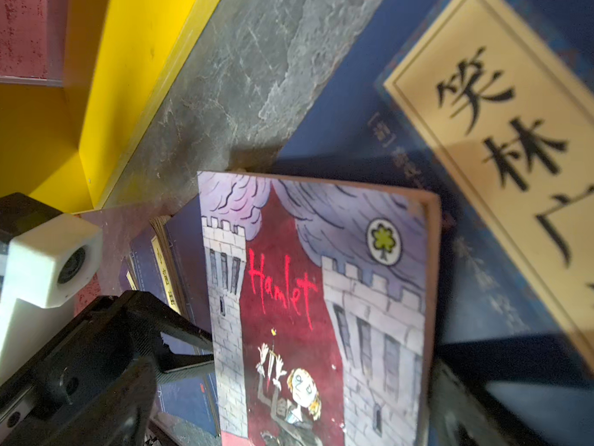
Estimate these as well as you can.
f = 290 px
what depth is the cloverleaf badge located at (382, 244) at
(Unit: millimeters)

87 millimeters

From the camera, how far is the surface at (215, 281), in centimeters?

16.6 centimeters

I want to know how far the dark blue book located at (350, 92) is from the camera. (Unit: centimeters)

9.6 centimeters

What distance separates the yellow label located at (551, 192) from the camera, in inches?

2.6 inches

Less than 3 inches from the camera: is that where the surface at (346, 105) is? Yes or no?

no

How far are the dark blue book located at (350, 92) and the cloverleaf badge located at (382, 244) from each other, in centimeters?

4.8 centimeters

